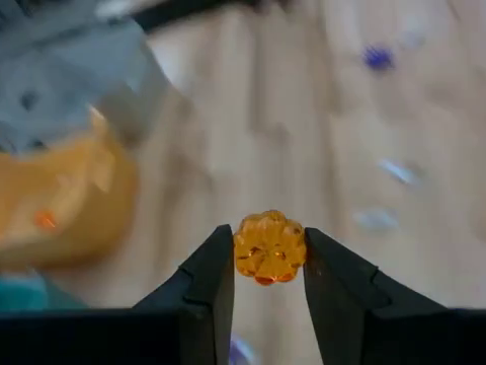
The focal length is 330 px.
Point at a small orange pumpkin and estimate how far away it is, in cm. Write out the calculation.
Pixel: (269, 246)
Edges: (266, 211), (274, 282)
Span in the image = sqrt((274 - 266)^2 + (282 - 211)^2) = 71 px
Physical span ≈ 2.2 cm
Distance = focal length * physical span / span in the image = 330 * 2.2 / 71 = 10.2 cm
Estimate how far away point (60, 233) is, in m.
0.276
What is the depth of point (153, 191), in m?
0.362
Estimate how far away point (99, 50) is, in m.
0.464
